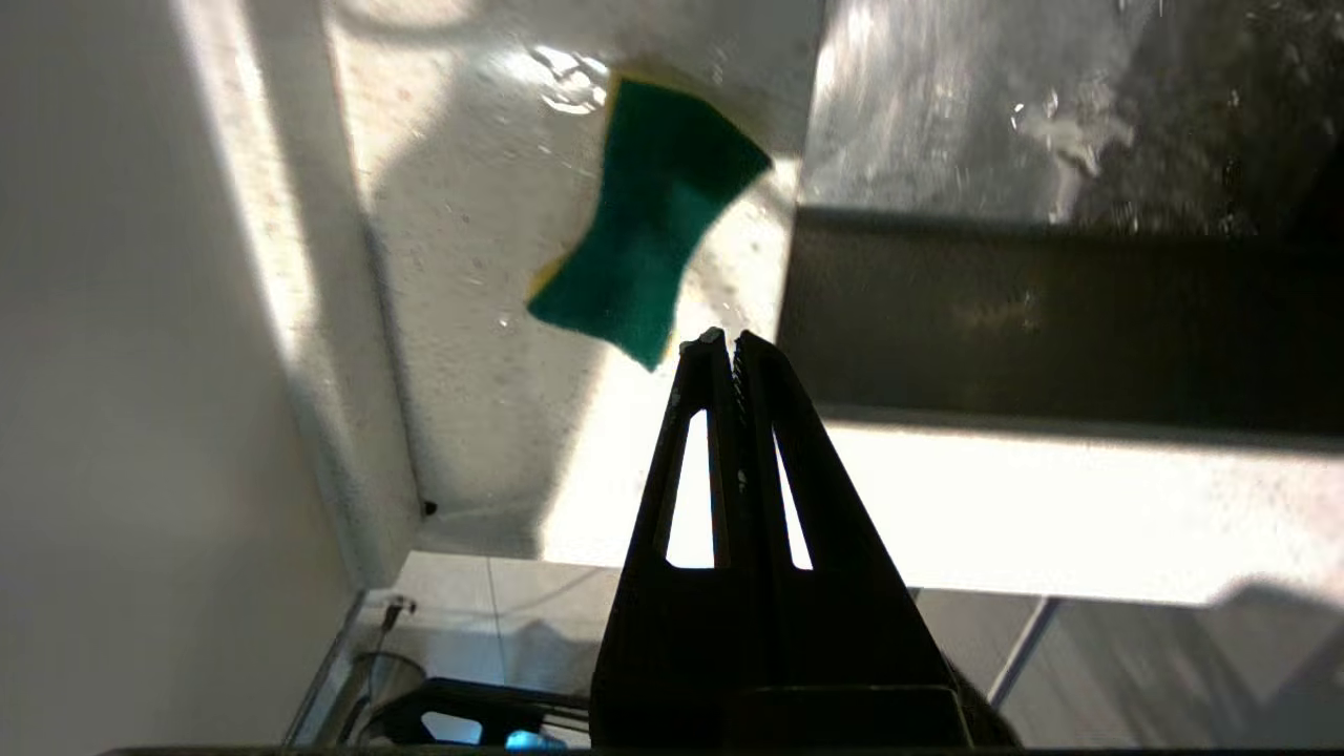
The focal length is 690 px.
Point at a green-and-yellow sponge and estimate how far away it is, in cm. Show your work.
Position in the image: (646, 242)
Edge pixels: (594, 338), (705, 101)
Size in the image = sqrt((705 - 594)^2 + (338 - 101)^2) = 262 px
Physical size: about 9.1 cm
Distance from the camera = focal length * physical size / size in the image = 690 * 9.1 / 262 = 24.0 cm
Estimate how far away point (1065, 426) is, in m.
0.29
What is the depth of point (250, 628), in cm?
23.2
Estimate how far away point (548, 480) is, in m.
0.32
